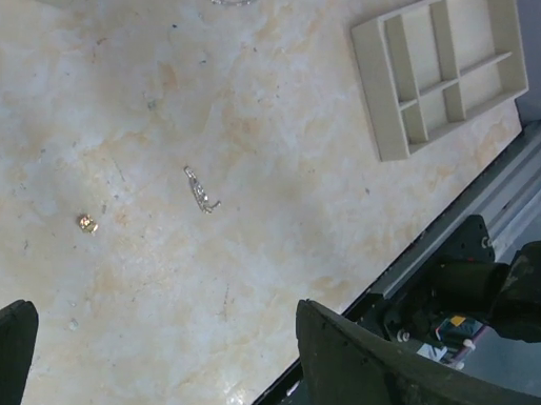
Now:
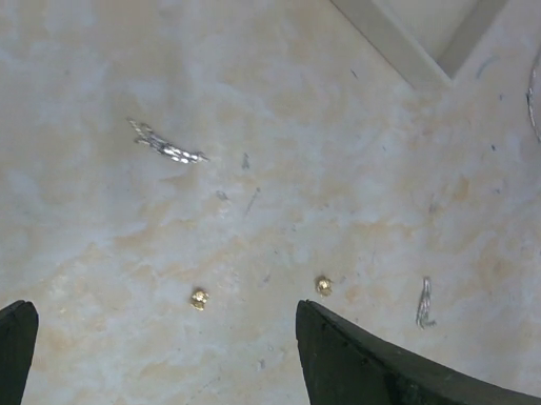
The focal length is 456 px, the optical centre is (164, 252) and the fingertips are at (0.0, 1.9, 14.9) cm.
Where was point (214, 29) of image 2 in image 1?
out of view
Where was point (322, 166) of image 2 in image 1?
[15, 118]
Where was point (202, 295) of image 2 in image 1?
out of view
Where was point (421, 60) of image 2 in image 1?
out of view
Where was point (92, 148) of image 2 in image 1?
out of view
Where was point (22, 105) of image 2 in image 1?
out of view
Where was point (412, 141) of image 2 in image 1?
[90, 55]
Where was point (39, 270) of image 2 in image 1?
out of view
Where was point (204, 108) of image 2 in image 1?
out of view
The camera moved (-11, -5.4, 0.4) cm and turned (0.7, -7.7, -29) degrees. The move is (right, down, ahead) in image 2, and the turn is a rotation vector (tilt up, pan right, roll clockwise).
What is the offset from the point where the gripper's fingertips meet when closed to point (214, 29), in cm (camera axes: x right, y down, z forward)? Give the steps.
Same point in image 1: out of view, so can't triangulate
Depth by eye: about 26.1 cm
Right of the camera = (x - centre x) * depth / focal length = (214 - 164) * 26.1 / 456 = 2.9 cm
Down from the camera = (y - centre y) * depth / focal length = (29 - 252) * 26.1 / 456 = -12.8 cm
From the fingertips = (right, down, depth) - fingertips = (2.9, -12.8, 26.1) - (0.0, 1.9, 14.9) = (2.9, -14.7, 11.2) cm
Between the fingers? no
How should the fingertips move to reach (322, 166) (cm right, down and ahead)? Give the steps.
Same point in image 1: (15, 118)
Lens distortion: small
With the camera's turn undone = (15, 118) rotated by (-0.7, 7.7, 29) degrees = (157, 88)
Parallax in x = 157 - 322 = -165 px
Pixels from centre = 157 - 164 = -7 px
Depth = (focal length * move right - pixels from centre * move ahead) / parallax = (456 * (-11) - (-7) * 0.4) / (-165) = (-5016 - (-2.8)) / (-165) = -5013.2 / (-165) = 30.4 cm
Right of the camera = (x - centre x) * depth / focal length = (322 - 164) * 30.4 / 456 = 10.5 cm
Down from the camera = (y - centre y) * depth / focal length = (166 - 252) * 30.4 / 456 = -5.7 cm
From the fingertips = (right, down, depth) - fingertips = (10.5, -5.7, 30.4) - (0.0, 1.9, 14.9) = (10.5, -7.6, 15.5) cm
Between the fingers? no
